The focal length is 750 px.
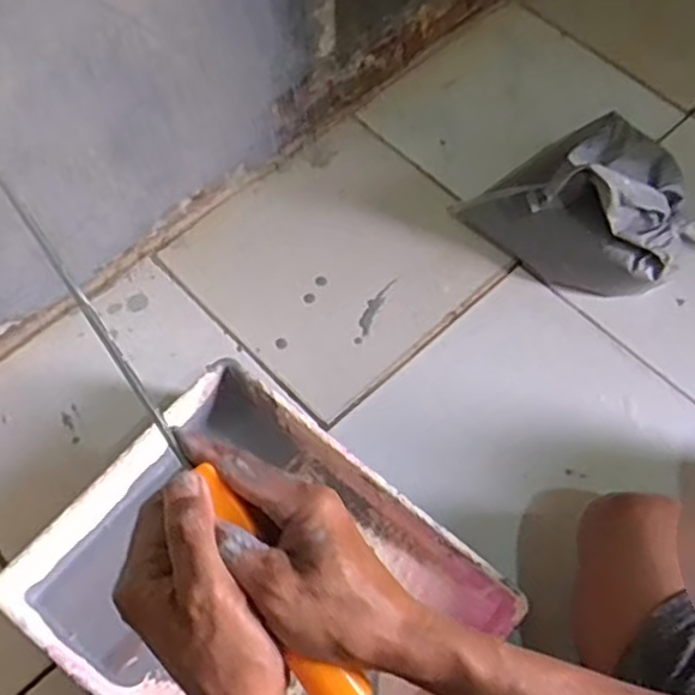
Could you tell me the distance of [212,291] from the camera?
850mm

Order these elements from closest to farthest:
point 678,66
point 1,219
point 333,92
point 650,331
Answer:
point 1,219, point 650,331, point 333,92, point 678,66

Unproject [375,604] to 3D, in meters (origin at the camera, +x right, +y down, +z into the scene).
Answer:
(0.013, 0.115, 0.330)

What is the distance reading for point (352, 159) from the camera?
0.936m

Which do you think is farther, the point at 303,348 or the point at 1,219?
the point at 303,348

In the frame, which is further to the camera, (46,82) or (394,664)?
(46,82)

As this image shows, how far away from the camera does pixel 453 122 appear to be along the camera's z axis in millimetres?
931

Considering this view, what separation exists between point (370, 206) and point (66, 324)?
1.218 feet

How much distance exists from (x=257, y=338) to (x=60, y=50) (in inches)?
12.69

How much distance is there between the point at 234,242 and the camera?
88.2cm

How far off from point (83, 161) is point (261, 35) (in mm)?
225

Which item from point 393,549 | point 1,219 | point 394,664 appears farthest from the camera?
point 1,219

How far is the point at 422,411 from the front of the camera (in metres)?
0.748

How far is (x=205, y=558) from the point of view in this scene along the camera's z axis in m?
0.326

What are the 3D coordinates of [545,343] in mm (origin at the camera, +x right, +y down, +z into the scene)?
(211, -4, 783)

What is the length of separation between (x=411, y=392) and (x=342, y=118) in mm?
398

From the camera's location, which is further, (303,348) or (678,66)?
(678,66)

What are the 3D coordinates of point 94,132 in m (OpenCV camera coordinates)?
(-0.240, -0.203, 0.741)

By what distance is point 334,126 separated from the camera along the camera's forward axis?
955mm

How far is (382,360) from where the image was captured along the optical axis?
0.800 meters

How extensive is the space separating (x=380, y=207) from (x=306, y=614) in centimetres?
65.2

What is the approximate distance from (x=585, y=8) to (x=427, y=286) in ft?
2.082

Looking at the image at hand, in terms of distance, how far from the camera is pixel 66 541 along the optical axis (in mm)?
642
